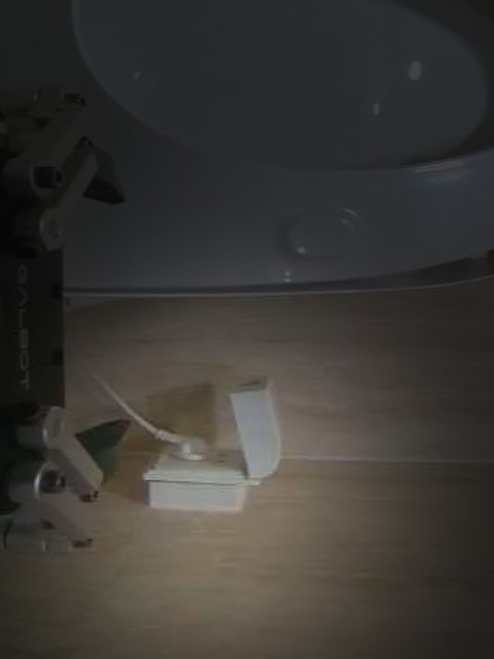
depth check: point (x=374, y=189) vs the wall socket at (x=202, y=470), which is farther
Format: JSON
{"answer": "wall socket at (x=202, y=470)"}
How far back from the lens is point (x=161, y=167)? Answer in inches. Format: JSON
{"answer_in": 11.2}
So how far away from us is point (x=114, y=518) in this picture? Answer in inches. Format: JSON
{"answer_in": 23.9}
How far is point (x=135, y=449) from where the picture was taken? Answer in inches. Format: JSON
{"answer_in": 24.8}
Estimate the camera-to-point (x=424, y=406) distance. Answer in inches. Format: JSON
{"answer_in": 25.5}
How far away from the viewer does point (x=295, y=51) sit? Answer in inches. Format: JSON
{"answer_in": 13.7}
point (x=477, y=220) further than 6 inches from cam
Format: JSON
{"answer": true}
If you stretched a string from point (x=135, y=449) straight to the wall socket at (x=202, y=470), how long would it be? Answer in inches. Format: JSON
{"answer_in": 4.0}
